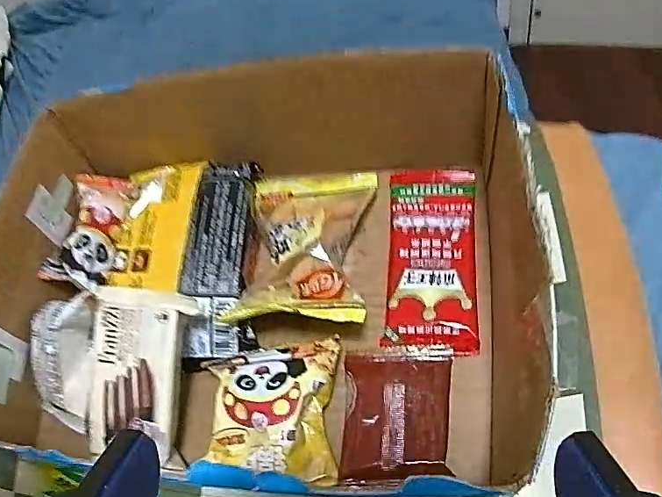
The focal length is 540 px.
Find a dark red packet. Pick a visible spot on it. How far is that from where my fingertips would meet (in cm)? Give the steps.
Where the fingertips would meet: pixel (358, 434), depth ≈ 12.9 cm
Dark red packet: pixel (400, 398), depth ≈ 30.9 cm
Ahead = object depth - fingertip depth = 30.9 - 12.9 = 18.0 cm
Right of the fingertips ≈ 2.5 cm
Down from the fingertips ≈ 2.9 cm
Distance = √(ahead² + right² + down²) = √(18.0² + 2.5² + 2.9²) = 18.4 cm
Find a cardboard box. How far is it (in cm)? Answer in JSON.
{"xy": [380, 112], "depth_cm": 34.4}
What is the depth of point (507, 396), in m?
0.280
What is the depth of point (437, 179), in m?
0.376
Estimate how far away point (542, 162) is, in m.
0.386
